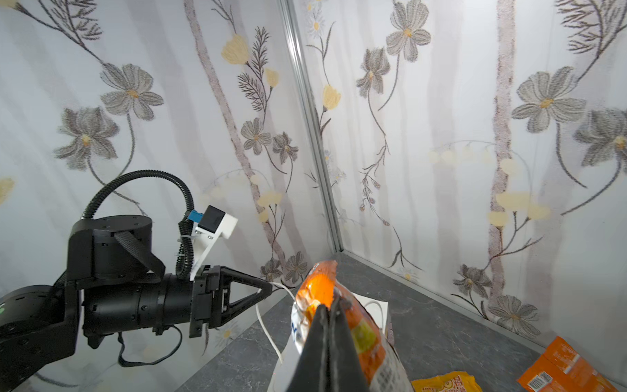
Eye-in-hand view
camera range to pixel x=160, y=25: 53.1 cm
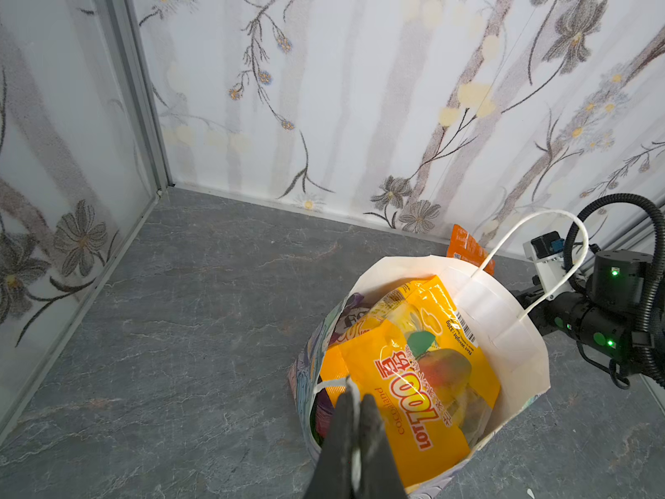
camera range to pixel x=451, y=260: 28.2 cm
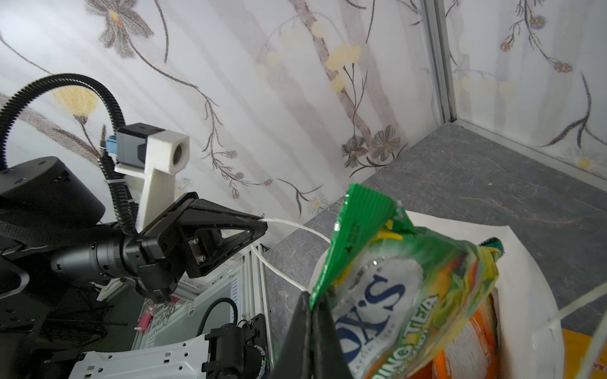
camera range to pixel x=545, y=199: 40.4 cm
